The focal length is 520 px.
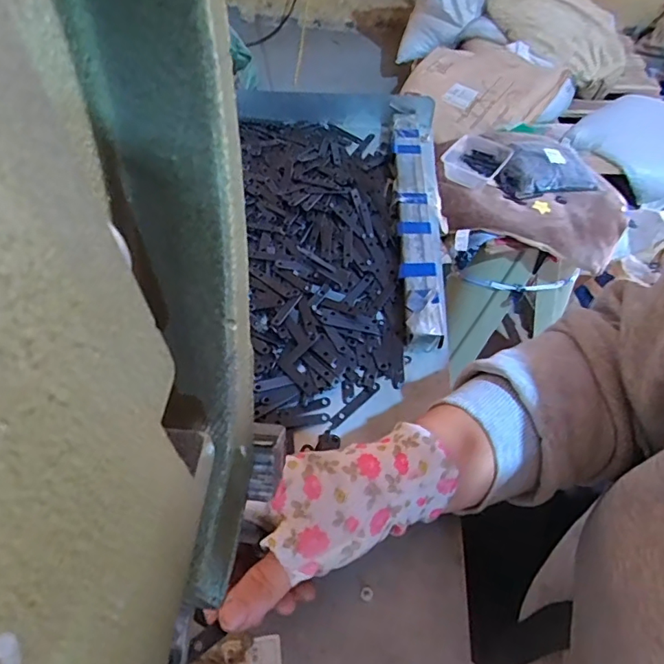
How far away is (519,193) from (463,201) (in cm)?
11.9

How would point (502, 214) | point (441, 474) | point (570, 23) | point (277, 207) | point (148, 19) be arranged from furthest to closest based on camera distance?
point (570, 23) > point (502, 214) > point (277, 207) > point (441, 474) > point (148, 19)

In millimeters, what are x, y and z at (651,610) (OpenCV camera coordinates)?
(153, 134, 249)

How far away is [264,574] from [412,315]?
0.796ft

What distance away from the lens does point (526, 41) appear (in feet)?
6.43

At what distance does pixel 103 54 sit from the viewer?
4.54 inches

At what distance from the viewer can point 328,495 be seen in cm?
26.7

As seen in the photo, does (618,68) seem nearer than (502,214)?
No

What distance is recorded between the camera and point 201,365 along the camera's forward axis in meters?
0.15

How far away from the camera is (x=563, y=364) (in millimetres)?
335

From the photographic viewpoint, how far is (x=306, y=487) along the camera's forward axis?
27.1 cm

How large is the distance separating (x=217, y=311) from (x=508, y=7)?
7.676ft

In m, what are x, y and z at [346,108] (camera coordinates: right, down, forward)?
(0.018, -0.273, 0.635)

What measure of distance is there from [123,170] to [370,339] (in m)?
0.33

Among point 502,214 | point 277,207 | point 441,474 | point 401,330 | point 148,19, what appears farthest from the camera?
point 502,214

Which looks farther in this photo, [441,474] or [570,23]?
[570,23]

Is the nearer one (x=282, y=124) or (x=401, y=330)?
(x=401, y=330)

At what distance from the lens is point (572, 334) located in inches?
13.82

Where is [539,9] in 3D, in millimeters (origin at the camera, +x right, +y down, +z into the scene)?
(784, -1218, 1965)

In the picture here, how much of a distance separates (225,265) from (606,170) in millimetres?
1912

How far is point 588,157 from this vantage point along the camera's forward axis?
1763 mm

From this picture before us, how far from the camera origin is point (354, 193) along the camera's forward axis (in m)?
0.55

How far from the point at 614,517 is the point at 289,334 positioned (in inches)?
10.37
